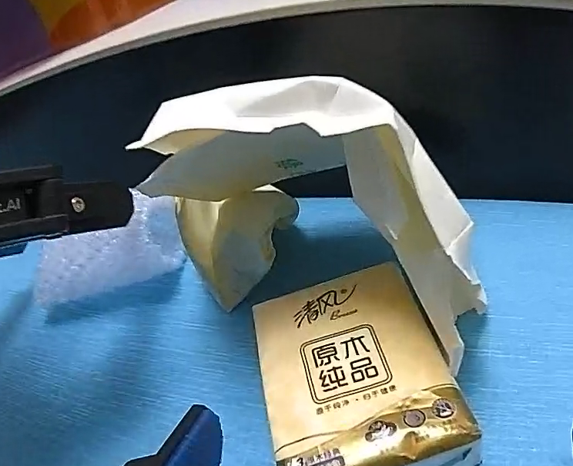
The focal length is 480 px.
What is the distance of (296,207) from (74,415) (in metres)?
0.130

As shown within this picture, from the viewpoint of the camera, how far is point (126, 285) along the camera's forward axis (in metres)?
0.213

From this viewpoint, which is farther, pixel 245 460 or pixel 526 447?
pixel 245 460

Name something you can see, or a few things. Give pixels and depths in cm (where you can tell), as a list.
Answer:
- gold tissue packet (370, 397): 11.9 cm
- crumpled cream paper bag (312, 142)

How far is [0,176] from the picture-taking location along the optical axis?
0.121 meters

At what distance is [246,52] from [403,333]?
0.143 m

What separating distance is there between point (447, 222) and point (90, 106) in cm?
22.9

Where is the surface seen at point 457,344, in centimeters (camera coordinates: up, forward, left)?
(-3.1, 12.1, -4.7)

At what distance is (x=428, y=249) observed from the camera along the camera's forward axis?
109 millimetres

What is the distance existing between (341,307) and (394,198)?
0.166 feet

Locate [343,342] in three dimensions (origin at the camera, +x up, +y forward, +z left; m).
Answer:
(-0.032, 0.136, -0.016)

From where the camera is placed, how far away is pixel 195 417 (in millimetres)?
108

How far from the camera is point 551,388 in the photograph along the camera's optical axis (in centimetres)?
13.0

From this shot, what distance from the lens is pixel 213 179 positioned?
0.167 metres

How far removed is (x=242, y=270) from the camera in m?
0.188

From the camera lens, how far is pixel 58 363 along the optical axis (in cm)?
20.2

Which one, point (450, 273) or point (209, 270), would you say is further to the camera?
point (209, 270)

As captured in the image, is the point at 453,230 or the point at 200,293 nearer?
the point at 453,230
